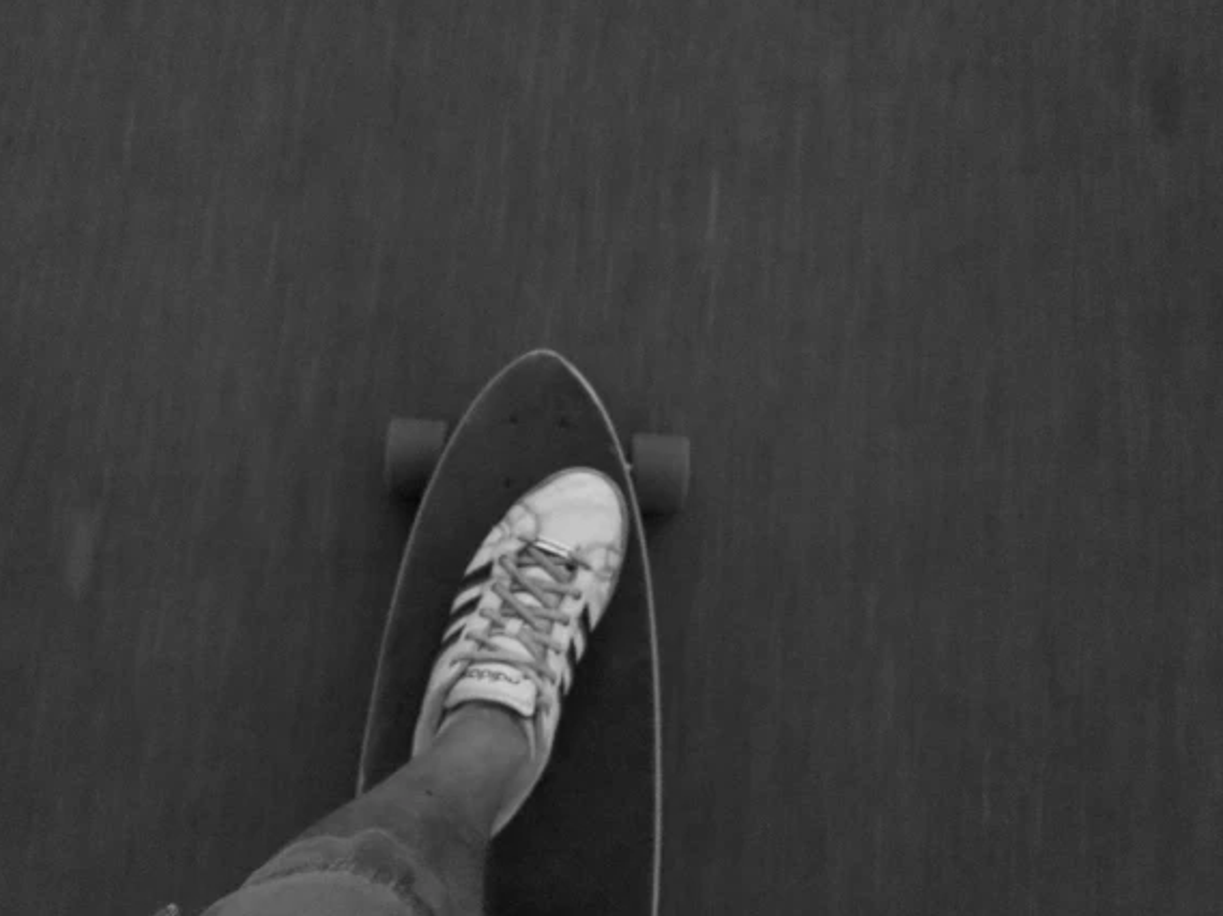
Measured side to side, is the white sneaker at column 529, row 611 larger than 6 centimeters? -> yes
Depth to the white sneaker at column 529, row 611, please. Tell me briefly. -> 98.5 centimeters or so.
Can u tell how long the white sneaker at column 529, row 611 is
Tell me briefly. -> 27.9 centimeters, roughly.
